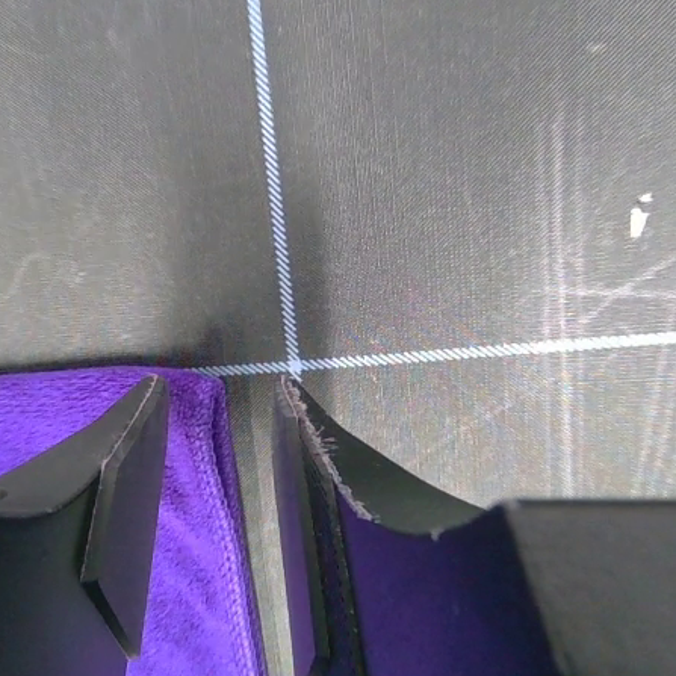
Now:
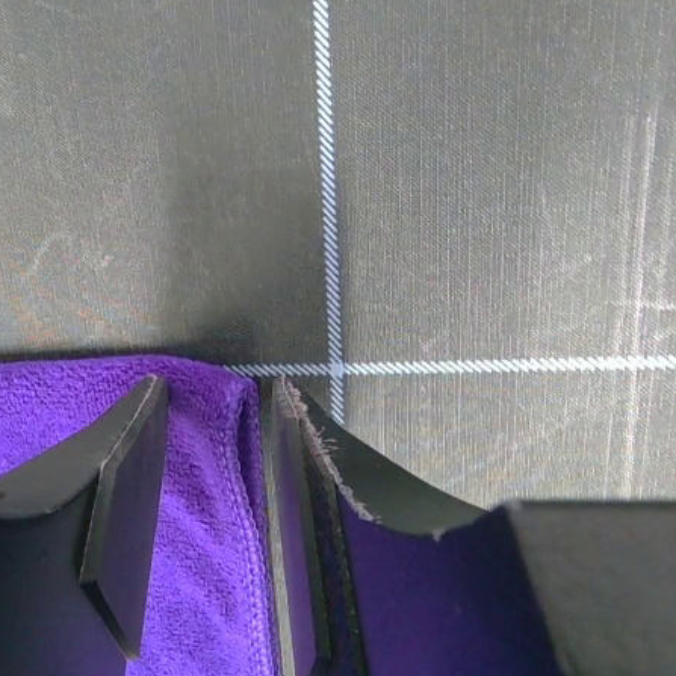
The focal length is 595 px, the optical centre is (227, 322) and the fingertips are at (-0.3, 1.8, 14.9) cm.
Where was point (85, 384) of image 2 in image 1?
[61, 393]
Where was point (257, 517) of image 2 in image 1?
[232, 508]
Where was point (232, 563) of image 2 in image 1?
[209, 553]
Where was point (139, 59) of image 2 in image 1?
[100, 93]
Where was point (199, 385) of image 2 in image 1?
[172, 386]
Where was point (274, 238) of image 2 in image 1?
[230, 248]
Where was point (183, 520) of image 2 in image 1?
[162, 516]
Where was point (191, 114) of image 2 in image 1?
[148, 139]
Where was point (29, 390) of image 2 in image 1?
[12, 401]
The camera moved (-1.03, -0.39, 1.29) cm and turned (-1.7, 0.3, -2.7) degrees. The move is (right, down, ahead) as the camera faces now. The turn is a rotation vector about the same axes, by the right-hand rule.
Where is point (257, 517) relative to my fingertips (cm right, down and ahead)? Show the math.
Same point in image 1: (232, 508)
Lens distortion: small
Without the rotation = (232, 508) rotated by (1.7, -0.3, 2.7) degrees = (221, 489)
Parallax in x = 221 - 257 = -36 px
Pixels from centre = 221 - 227 = -6 px
Depth = (focal length * move right - pixels from centre * move ahead) / parallax = (595 * (-1.03) - (-6) * 1.29) / (-36) = (-612.85 - (-7.74)) / (-36) = -605.11 / (-36) = 16.8 cm
Right of the camera = (x - centre x) * depth / focal length = (257 - 227) * 16.8 / 595 = 0.8 cm
Down from the camera = (y - centre y) * depth / focal length = (517 - 322) * 16.8 / 595 = 5.5 cm
Offset = (right, down, depth) - fingertips = (0.8, 5.5, 16.8) - (-0.3, 1.8, 14.9) = (1.1, 3.7, 1.9) cm
Would closing now pinch that exact spot? no
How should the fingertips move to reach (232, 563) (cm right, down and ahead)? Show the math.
Same point in image 1: (209, 553)
Lens distortion: small
Without the rotation = (209, 553) rotated by (1.7, -0.3, 2.7) degrees = (196, 532)
Parallax in x = 196 - 232 = -36 px
Pixels from centre = 196 - 227 = -31 px
Depth = (focal length * move right - pixels from centre * move ahead) / parallax = (595 * (-1.03) - (-31) * 1.29) / (-36) = (-612.85 - (-39.99)) / (-36) = -572.86 / (-36) = 15.9 cm
Right of the camera = (x - centre x) * depth / focal length = (232 - 227) * 15.9 / 595 = 0.1 cm
Down from the camera = (y - centre y) * depth / focal length = (563 - 322) * 15.9 / 595 = 6.4 cm
Offset = (right, down, depth) - fingertips = (0.1, 6.4, 15.9) - (-0.3, 1.8, 14.9) = (0.4, 4.6, 1.0) cm
Would closing now pinch that exact spot? no
